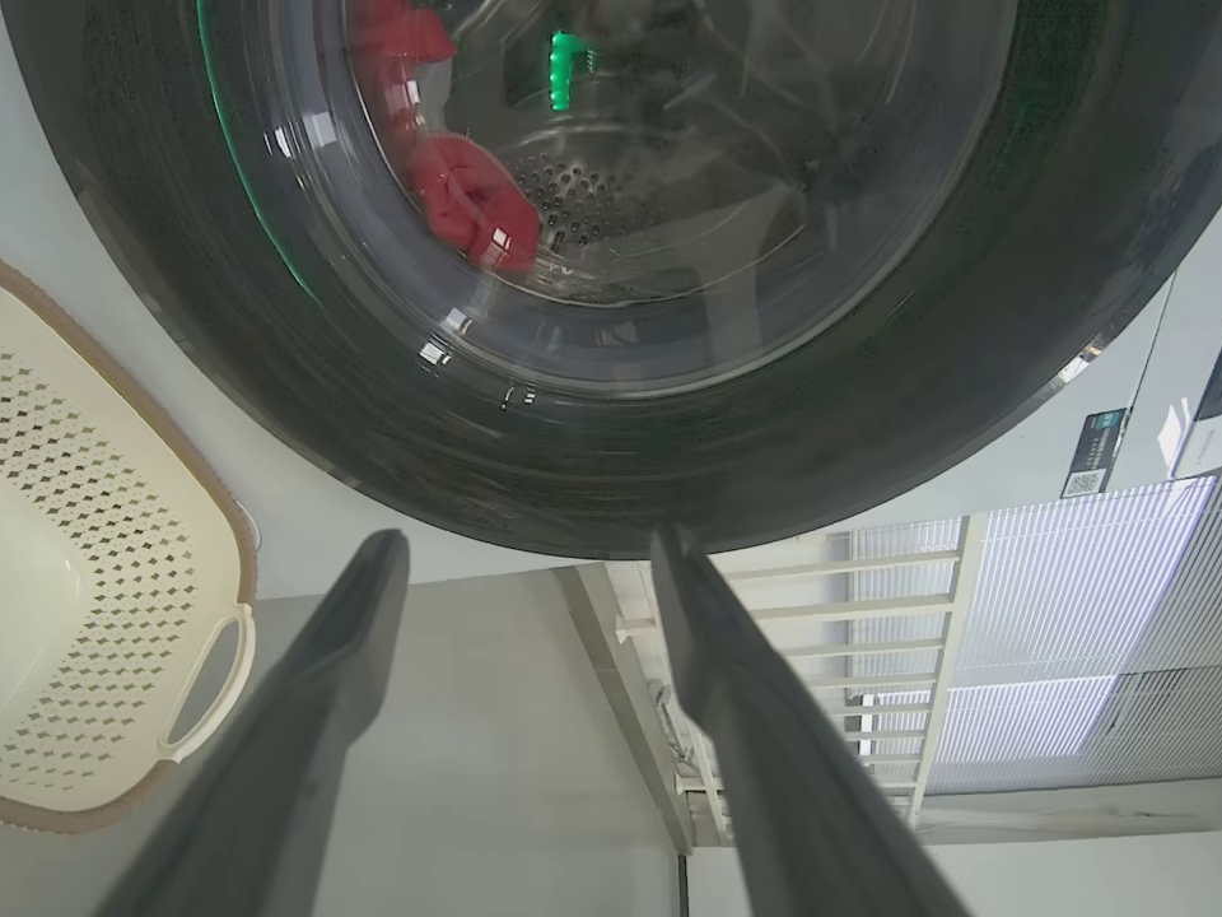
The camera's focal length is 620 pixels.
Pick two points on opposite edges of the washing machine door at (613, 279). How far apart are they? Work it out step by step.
Actual span: about 47.0 cm
Endpoints: (129, 279), (1165, 279)
Span in pixels = 1165 - 129 = 1036 px
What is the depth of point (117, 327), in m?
0.382
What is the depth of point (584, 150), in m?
0.382
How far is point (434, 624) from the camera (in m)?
0.990
